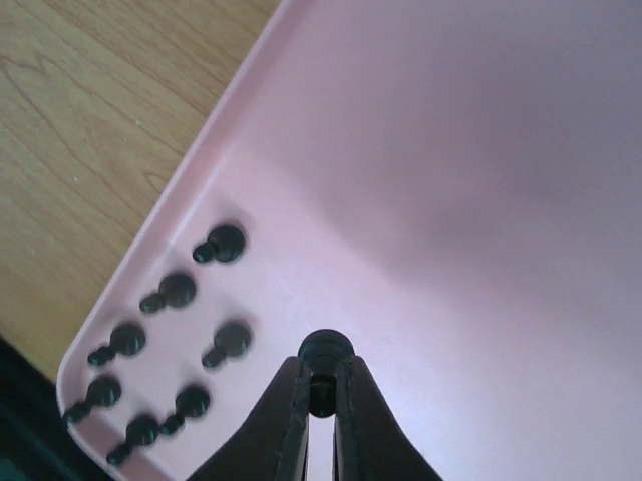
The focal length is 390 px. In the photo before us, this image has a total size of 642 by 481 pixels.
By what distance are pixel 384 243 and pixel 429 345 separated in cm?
4.3

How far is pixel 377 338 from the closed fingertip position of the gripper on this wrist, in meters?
0.060

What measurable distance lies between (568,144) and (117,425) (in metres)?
0.224

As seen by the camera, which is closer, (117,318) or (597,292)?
(597,292)

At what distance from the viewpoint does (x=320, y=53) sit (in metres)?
0.138

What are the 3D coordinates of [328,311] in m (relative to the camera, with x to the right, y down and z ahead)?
(0.003, 0.028, 0.155)

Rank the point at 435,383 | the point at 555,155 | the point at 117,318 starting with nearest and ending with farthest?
the point at 555,155 → the point at 435,383 → the point at 117,318

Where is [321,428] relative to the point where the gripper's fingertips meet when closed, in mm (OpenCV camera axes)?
(-1, 46, 69)

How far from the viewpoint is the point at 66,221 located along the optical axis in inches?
6.99

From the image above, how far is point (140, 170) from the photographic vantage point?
16.5cm

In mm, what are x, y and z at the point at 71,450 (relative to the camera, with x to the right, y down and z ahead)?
(-136, 115, 211)

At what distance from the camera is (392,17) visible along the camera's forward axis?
0.131 metres

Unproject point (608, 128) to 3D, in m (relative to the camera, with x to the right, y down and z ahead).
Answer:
(0.091, -0.035, 0.123)

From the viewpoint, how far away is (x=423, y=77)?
0.133 meters

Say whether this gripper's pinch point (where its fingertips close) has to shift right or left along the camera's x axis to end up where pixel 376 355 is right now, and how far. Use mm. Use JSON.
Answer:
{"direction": "right", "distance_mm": 20}

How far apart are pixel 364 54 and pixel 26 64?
147 millimetres

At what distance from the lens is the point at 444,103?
0.133 metres

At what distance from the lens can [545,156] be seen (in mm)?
129

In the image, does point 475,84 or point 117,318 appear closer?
point 475,84

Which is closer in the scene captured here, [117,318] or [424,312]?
[424,312]

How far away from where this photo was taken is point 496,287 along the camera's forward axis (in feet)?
0.456

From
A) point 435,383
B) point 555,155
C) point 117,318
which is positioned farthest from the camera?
point 117,318

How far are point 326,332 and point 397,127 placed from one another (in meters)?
0.076

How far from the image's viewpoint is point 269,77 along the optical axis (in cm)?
14.3

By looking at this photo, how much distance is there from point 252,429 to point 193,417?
0.411 feet

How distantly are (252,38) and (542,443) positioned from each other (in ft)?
0.607

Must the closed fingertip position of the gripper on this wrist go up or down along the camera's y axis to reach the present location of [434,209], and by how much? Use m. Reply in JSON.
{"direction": "up", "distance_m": 0.044}
